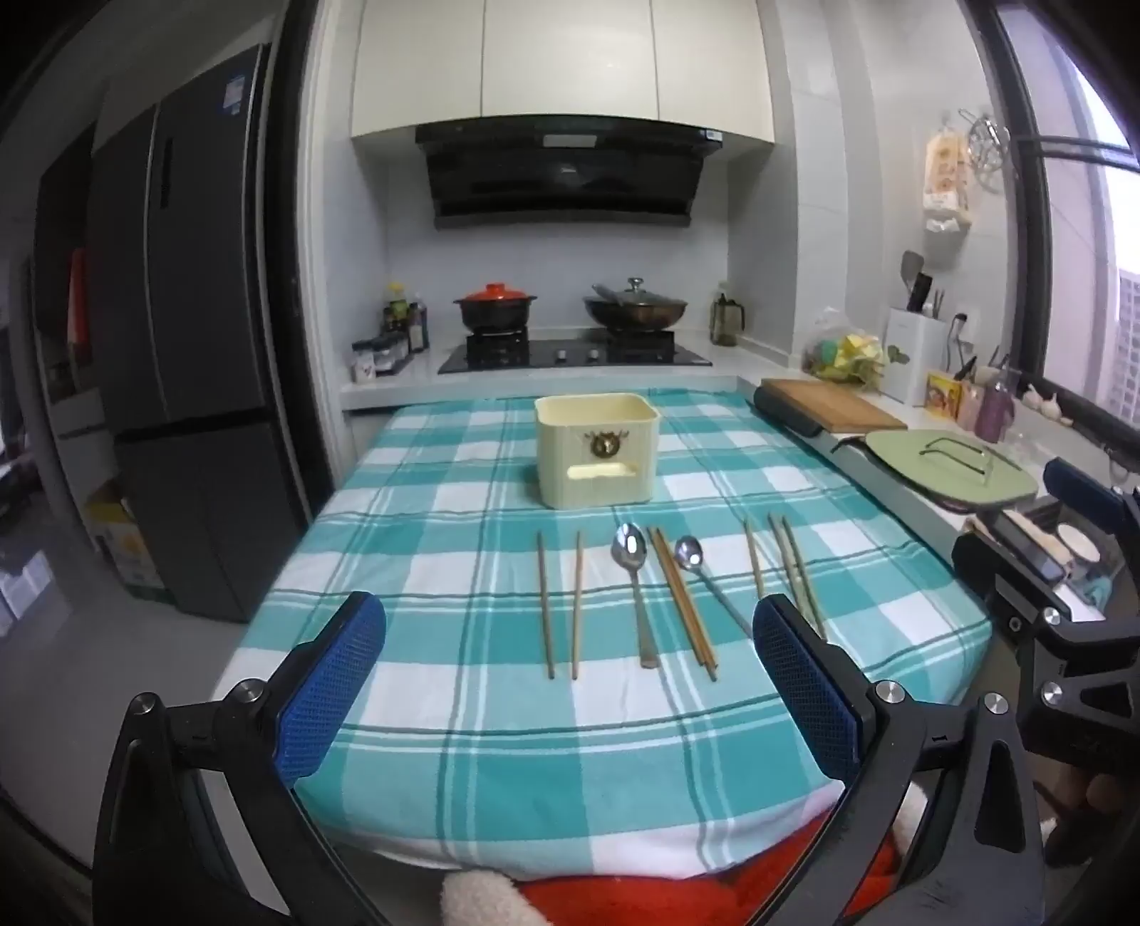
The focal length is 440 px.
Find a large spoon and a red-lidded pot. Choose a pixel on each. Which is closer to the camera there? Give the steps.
Large spoon: at (627, 548), depth ≈ 49.0 cm
Red-lidded pot: at (496, 310), depth ≈ 117.6 cm
Comparison: 49.0 < 117.6
Closer: large spoon
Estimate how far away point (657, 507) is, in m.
0.602
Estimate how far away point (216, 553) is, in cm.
108.7
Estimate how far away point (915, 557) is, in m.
0.448
